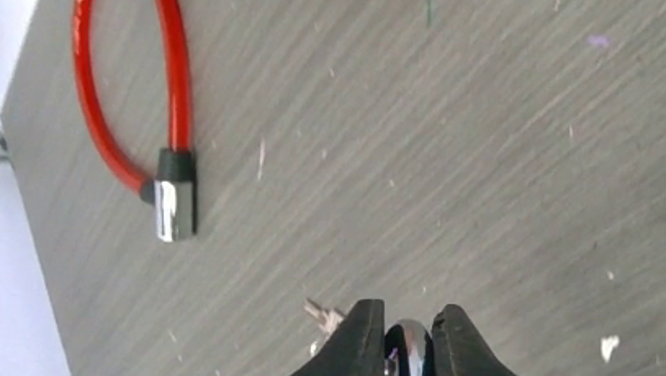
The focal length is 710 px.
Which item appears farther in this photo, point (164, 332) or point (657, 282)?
point (164, 332)

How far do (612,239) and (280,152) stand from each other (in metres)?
0.214

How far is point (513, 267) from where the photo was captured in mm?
284

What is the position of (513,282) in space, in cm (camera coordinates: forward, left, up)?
(28.4, -7.5, -3.9)

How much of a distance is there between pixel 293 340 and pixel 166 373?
0.183 m

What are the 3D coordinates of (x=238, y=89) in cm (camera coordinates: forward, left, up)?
(44.1, 5.5, 5.9)

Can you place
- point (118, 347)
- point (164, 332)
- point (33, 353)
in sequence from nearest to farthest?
point (164, 332) → point (118, 347) → point (33, 353)

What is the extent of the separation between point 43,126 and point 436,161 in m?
0.525

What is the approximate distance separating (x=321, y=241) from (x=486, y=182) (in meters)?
0.121

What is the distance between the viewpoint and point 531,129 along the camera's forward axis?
27.4 centimetres

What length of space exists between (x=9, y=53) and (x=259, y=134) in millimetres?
480

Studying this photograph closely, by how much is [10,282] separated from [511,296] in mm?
713

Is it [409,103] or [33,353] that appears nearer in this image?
[409,103]

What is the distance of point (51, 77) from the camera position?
27.47 inches

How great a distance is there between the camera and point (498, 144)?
0.287 m

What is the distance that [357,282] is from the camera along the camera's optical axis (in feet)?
1.194

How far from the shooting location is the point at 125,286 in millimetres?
600

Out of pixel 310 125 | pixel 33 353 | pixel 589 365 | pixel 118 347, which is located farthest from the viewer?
pixel 33 353

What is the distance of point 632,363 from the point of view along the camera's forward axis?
242mm

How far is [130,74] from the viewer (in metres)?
0.562

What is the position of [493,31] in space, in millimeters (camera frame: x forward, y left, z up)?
(286, -66, 63)

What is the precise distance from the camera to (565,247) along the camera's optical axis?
263 mm

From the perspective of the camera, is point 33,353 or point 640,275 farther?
point 33,353
